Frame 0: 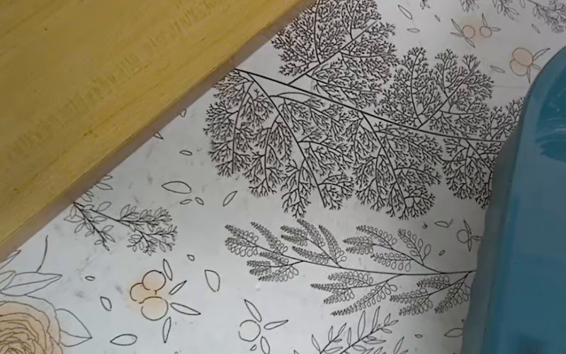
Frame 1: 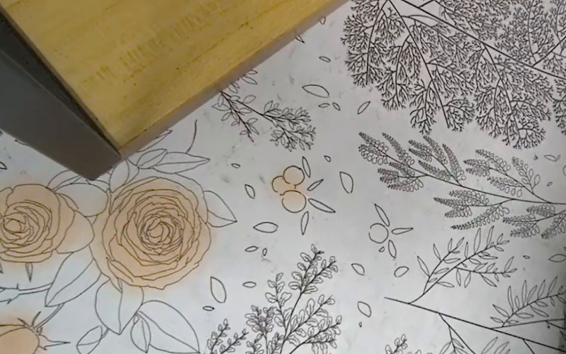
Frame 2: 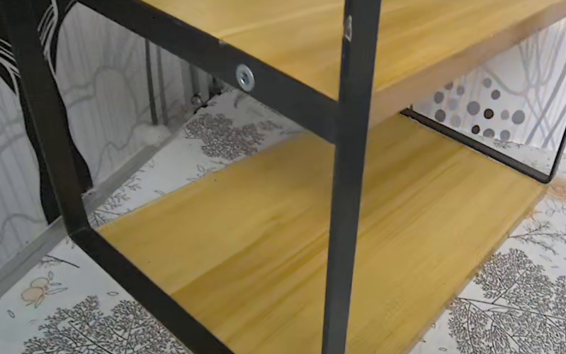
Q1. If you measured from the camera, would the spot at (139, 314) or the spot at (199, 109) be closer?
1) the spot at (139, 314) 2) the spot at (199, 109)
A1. 1

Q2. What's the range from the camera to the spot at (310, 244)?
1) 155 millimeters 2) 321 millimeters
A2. 2

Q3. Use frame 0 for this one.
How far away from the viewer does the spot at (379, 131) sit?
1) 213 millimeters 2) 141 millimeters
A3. 1

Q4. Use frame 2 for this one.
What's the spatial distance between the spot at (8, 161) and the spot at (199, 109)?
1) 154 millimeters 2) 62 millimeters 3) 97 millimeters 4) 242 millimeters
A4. 1

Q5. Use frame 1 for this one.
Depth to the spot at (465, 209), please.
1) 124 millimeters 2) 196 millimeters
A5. 2

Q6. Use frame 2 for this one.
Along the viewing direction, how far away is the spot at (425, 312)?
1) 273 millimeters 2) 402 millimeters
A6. 1

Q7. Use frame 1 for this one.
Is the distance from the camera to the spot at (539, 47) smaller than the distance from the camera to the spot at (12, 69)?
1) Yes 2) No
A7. 2

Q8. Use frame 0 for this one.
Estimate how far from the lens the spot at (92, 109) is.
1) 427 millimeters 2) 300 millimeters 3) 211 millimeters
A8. 3

